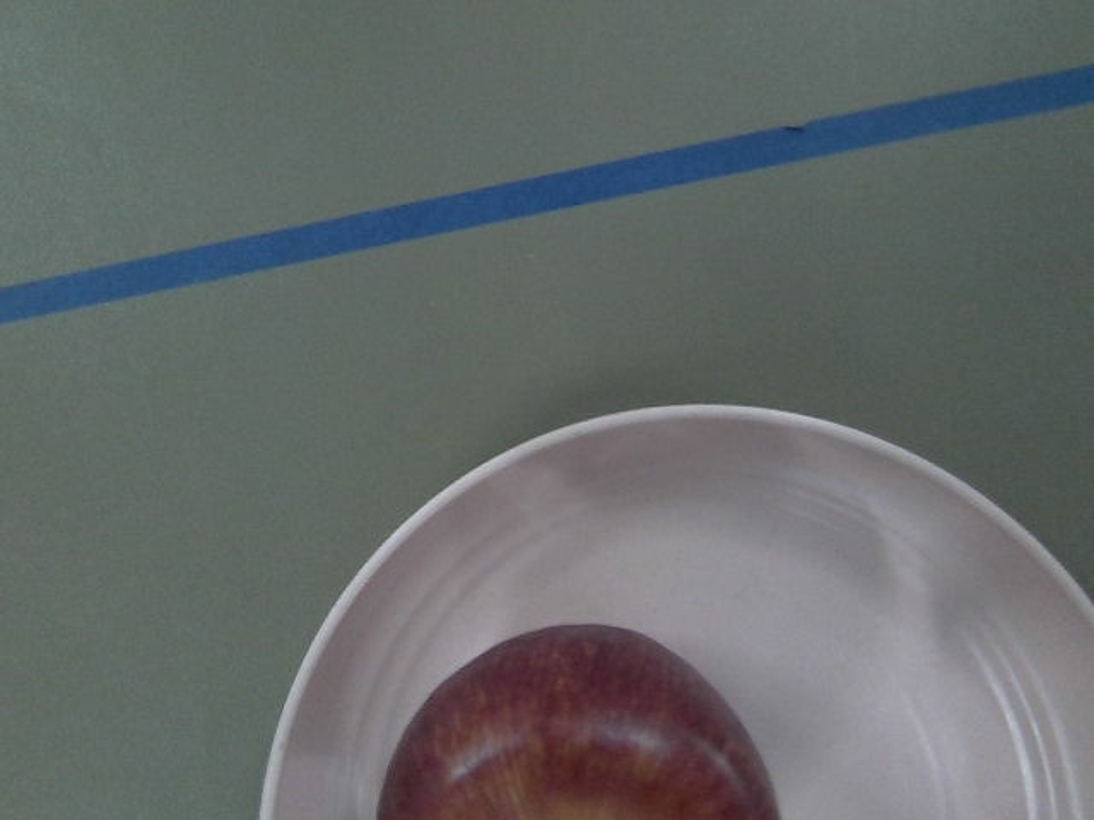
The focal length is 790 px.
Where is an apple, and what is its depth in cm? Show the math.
Pixel: (583, 721)
Opposite edges: (411, 722), (739, 722)
Span in pixels = 739 - 411 = 328 px
Actual span ~ 7.0 cm
Depth = focal length * actual span / span in pixels = 790 * 7.0 / 328 = 16.9 cm
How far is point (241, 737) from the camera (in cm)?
20.4
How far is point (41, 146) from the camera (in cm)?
21.8
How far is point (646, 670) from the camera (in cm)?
16.7
